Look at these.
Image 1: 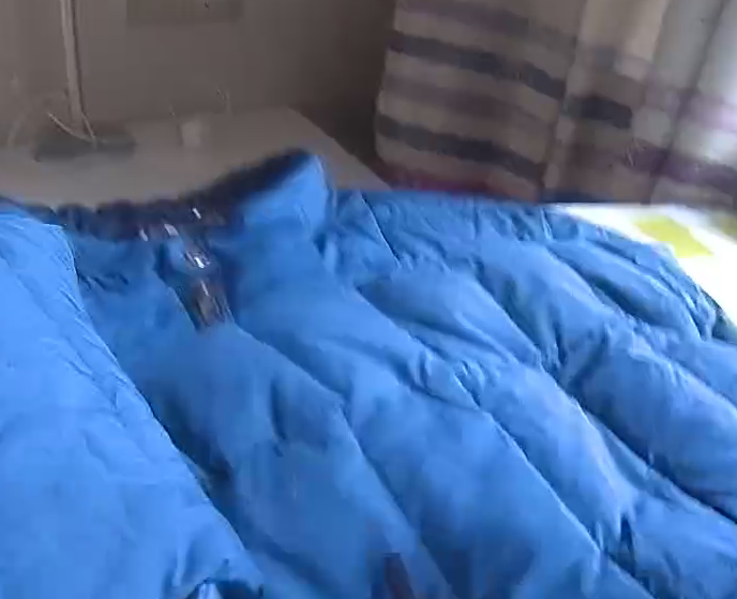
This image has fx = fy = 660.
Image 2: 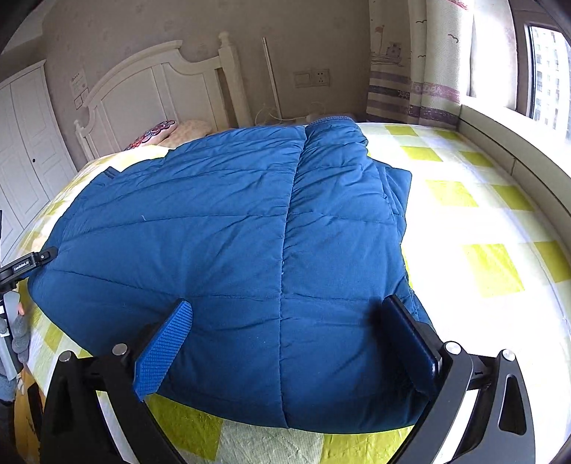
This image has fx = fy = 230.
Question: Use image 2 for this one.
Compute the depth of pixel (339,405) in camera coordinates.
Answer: 69 millimetres

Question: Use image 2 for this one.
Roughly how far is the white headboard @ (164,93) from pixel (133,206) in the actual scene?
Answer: 1295 millimetres

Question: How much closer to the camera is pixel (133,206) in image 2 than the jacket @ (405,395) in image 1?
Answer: 58 millimetres

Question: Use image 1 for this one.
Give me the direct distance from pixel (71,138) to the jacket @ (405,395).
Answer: 822 millimetres

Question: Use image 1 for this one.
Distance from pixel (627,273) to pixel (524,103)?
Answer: 579 millimetres

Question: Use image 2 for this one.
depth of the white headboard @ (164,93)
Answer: 1018 millimetres

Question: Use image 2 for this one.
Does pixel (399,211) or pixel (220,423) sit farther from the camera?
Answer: pixel (399,211)

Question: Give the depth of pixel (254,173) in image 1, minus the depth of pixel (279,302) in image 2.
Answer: 305 millimetres

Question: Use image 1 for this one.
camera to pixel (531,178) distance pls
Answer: 859 millimetres

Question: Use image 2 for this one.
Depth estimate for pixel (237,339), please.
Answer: 88 millimetres

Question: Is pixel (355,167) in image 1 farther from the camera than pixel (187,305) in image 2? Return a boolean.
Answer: true

